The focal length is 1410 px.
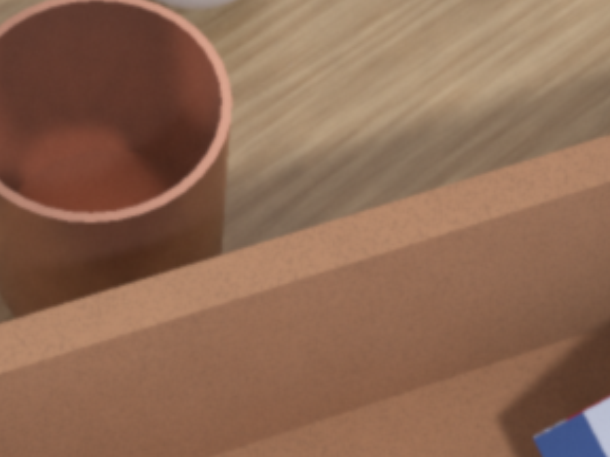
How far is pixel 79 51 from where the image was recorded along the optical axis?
1.566 feet

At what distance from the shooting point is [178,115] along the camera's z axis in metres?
0.497

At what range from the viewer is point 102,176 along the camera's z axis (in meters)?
0.527

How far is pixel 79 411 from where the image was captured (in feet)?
1.318

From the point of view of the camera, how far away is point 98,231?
0.420 metres

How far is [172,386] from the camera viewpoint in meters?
0.412
